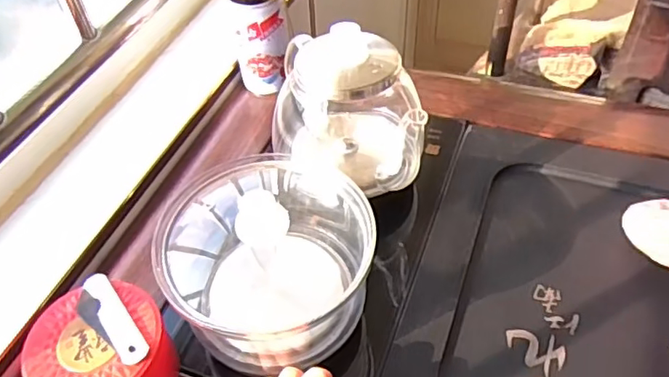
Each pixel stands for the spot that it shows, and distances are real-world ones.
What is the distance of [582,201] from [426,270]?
0.176 metres

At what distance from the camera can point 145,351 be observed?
1.312 feet

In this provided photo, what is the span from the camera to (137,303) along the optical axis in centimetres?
42.7

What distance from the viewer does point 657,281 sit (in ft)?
1.650

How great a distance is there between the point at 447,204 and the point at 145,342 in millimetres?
312

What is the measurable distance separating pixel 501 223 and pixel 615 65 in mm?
442

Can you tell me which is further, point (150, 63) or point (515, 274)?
point (150, 63)

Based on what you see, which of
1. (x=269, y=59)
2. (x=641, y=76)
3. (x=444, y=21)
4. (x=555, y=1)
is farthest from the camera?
(x=444, y=21)

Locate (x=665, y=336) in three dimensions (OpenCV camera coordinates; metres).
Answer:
(0.264, 0.119, 0.473)

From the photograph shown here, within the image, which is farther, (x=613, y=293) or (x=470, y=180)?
(x=470, y=180)

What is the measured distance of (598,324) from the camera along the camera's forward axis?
0.484 metres

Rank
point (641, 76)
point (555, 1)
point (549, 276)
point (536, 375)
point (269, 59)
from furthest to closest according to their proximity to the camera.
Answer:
point (555, 1), point (641, 76), point (269, 59), point (549, 276), point (536, 375)

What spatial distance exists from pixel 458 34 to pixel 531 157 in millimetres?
1181

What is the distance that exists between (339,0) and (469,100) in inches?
16.63

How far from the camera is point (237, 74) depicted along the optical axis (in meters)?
0.704

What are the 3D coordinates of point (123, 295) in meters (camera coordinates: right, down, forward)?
(-0.162, 0.082, 0.426)

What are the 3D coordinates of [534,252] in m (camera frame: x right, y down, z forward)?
(0.182, 0.059, 0.535)

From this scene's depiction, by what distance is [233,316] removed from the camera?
1.527ft

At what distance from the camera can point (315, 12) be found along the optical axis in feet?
3.015

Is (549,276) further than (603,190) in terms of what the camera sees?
No

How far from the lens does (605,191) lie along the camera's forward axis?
1.880 feet

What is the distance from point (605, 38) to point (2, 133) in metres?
0.787

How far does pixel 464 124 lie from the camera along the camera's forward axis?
25.29 inches
